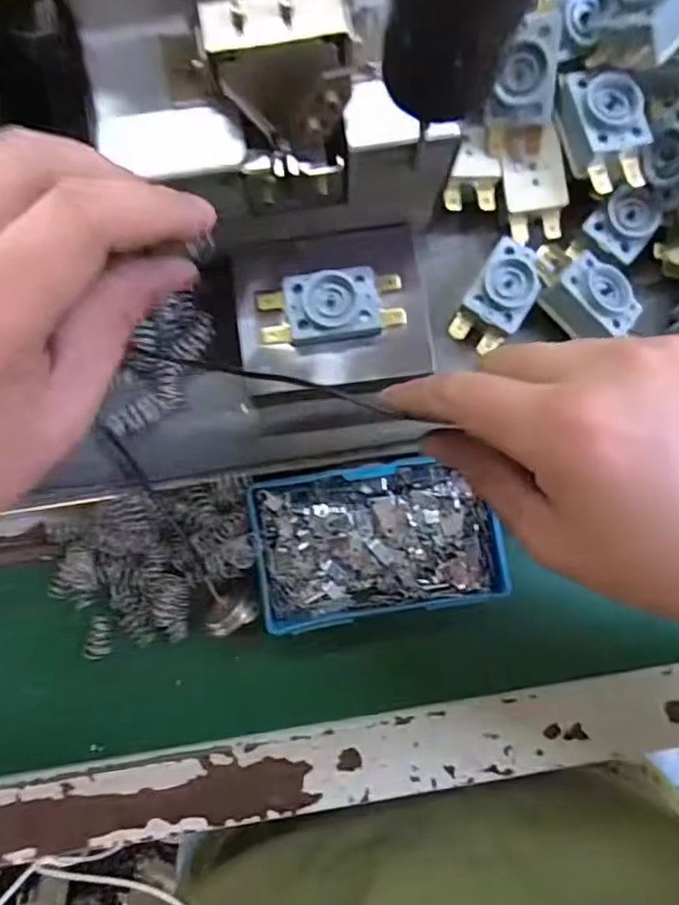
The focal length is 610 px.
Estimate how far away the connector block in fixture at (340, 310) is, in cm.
25.5
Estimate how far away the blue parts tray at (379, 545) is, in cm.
29.2
